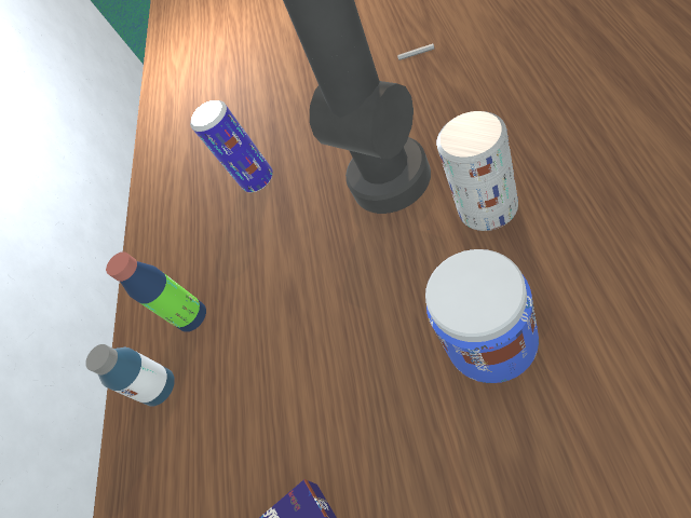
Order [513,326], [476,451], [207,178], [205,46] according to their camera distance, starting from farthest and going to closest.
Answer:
1. [205,46]
2. [207,178]
3. [476,451]
4. [513,326]

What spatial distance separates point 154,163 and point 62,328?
425 millimetres

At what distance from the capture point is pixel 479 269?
0.43m

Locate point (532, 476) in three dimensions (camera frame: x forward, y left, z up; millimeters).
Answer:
(431, -157, -183)

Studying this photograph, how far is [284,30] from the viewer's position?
948mm

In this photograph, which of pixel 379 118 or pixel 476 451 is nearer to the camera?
pixel 476 451

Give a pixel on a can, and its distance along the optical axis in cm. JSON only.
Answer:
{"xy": [479, 169], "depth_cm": 48.4}

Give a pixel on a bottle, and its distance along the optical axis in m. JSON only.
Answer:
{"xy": [157, 291], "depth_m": 0.584}

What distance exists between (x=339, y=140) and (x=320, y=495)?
357 millimetres

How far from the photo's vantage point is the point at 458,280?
0.43m

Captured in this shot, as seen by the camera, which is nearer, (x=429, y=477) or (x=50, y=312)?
(x=429, y=477)

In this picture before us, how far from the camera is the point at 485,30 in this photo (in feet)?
2.44

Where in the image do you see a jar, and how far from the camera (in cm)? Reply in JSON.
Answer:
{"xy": [483, 315], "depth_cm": 40.4}

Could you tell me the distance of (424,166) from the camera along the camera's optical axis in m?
0.61

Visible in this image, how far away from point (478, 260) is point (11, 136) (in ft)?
3.58

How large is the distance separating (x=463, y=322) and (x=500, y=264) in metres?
0.06

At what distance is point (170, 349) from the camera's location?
65.0 cm

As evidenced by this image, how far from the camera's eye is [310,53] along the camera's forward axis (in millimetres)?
485

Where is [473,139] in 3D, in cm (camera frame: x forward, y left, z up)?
(48.4, -12.1, 11.2)

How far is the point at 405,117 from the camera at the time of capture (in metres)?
0.56
